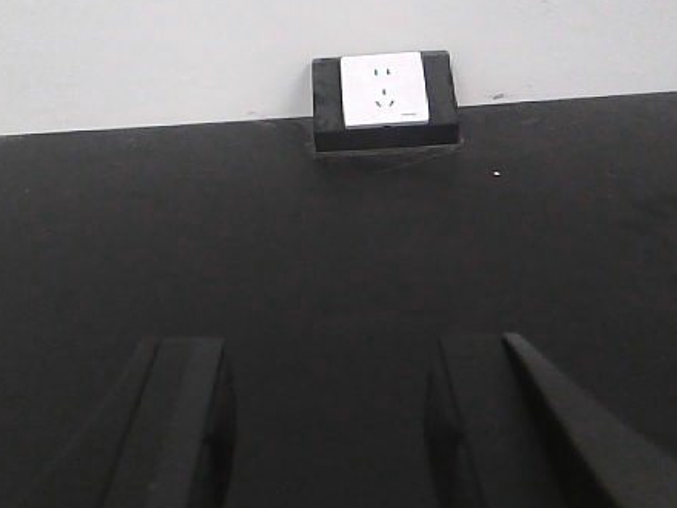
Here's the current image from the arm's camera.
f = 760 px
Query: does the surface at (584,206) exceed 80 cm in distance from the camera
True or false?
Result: False
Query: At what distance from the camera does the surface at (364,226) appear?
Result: Around 64.5 cm.
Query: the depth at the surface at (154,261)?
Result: Close to 62.2 cm.
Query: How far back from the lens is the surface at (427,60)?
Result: The camera is 76.5 cm from the surface at (427,60).
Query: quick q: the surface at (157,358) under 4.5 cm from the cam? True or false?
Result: False
